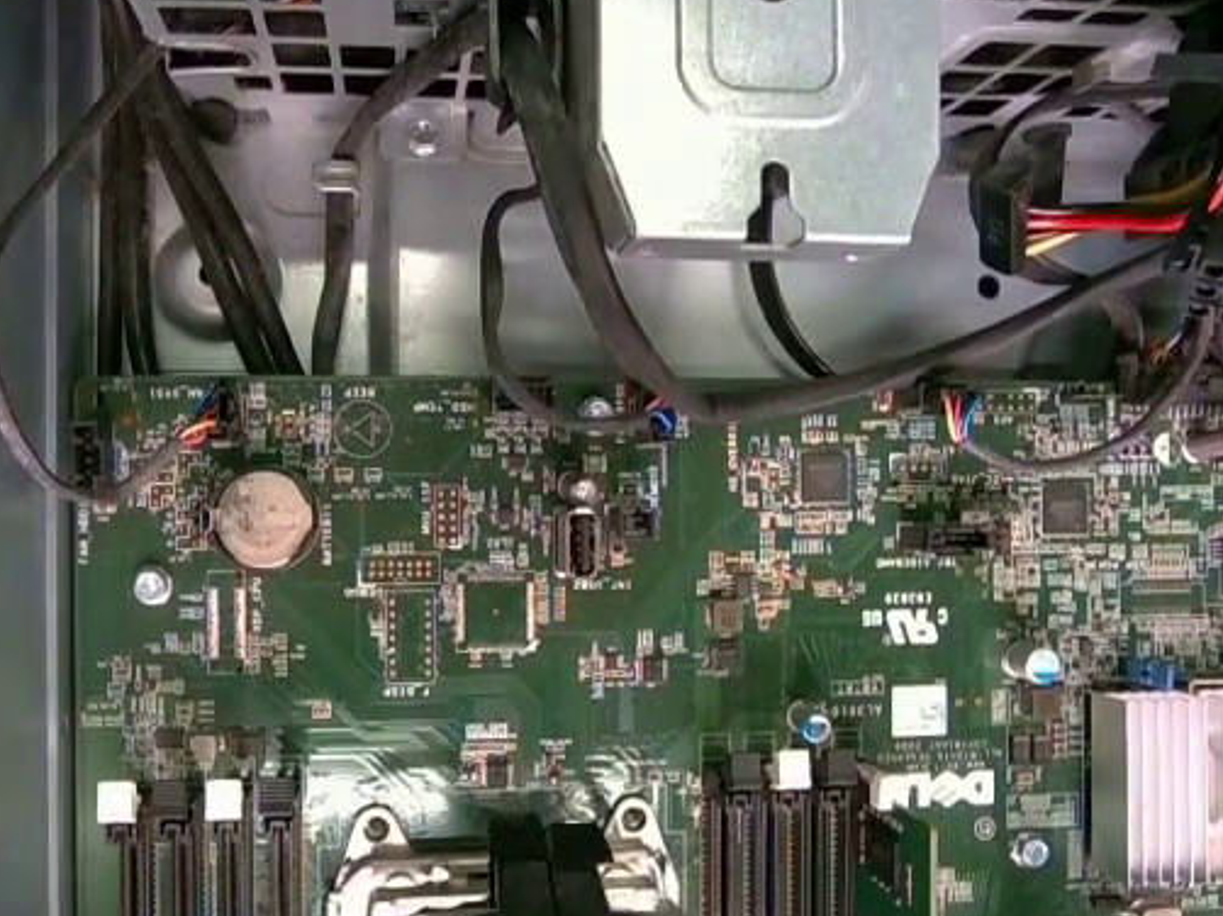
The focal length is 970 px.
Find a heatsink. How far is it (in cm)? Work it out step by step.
Position in the image: (1177, 778)
Endpoints: (1177, 693), (1181, 886)
Size in pixels = √((1181 - 1177)² + (886 - 693)²) = 193 px
Physical size ≈ 4.3 cm
Depth = focal length × physical size / size in pixels = 970 × 4.3 / 193 = 21.6 cm
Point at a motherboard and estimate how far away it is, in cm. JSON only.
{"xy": [895, 697], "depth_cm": 21.6}
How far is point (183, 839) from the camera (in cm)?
19.5
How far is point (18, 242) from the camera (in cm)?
17.6
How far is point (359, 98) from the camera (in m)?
0.213
